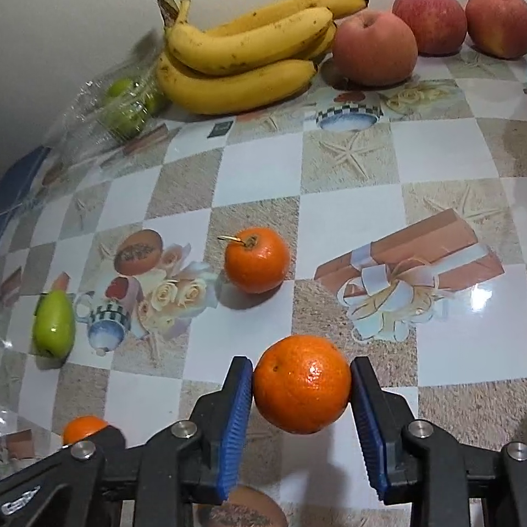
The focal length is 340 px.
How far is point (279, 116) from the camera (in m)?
0.26
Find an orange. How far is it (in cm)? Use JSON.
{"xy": [300, 377], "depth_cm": 10.6}
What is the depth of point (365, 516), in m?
0.13
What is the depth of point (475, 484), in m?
0.06
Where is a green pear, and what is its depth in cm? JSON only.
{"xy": [53, 322], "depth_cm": 20.8}
